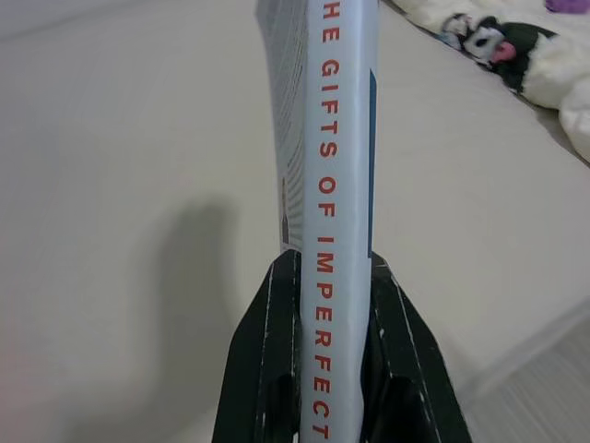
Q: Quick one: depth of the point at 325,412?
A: About 0.069 m.
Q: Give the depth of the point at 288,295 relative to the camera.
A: About 0.077 m.
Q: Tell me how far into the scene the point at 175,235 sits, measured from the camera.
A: About 0.476 m.
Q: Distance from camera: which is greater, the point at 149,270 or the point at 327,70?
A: The point at 149,270.
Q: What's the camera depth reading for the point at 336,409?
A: About 0.069 m.
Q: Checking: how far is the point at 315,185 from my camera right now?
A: About 0.074 m.
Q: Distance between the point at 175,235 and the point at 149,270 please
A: About 0.053 m.
